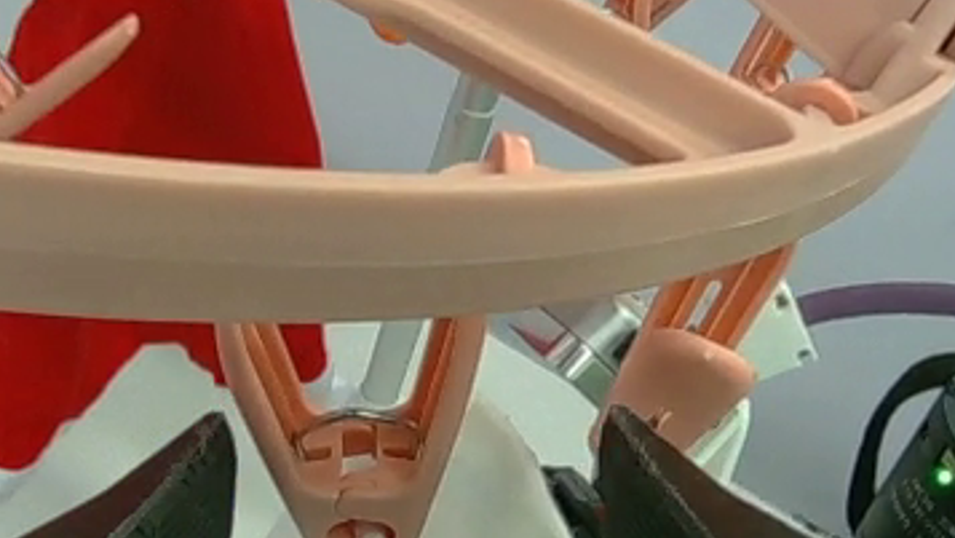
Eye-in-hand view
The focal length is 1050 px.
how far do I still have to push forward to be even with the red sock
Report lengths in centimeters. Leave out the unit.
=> 17.0
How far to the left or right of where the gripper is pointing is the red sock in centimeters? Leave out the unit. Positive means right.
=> -6.2
